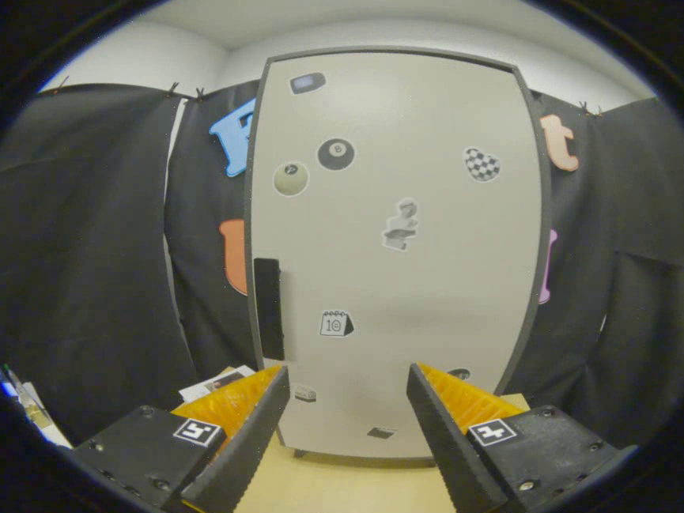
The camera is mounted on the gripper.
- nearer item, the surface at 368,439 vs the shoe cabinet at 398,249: The shoe cabinet at 398,249
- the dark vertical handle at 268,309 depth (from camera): 32.1cm
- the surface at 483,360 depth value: 28.3cm
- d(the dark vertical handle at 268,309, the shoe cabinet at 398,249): 18.5cm
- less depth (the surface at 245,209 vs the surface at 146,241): The surface at 245,209
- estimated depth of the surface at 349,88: 27.8cm
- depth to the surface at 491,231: 26.6cm
